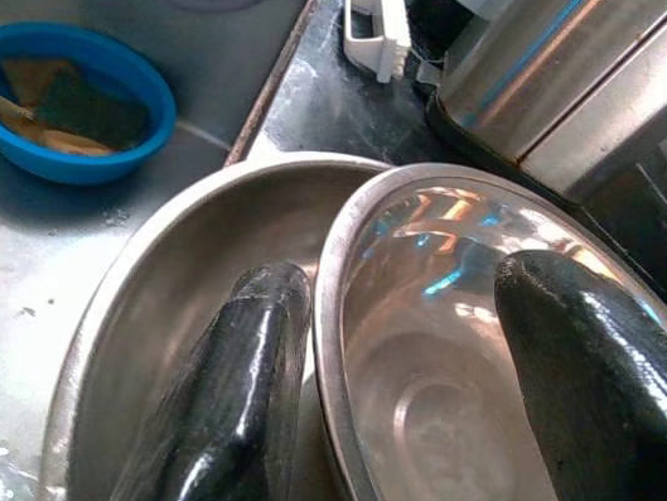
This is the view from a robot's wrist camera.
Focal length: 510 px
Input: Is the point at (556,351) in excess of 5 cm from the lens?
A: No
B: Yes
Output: B
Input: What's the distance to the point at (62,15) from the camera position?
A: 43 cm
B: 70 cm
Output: A
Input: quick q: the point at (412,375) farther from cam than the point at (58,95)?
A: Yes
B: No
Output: B
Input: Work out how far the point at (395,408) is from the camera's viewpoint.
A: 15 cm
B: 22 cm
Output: A
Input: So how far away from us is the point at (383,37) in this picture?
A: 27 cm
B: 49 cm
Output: A
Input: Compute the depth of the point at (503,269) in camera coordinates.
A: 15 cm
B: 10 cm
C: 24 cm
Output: B
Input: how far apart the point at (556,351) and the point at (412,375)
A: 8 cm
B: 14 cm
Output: A
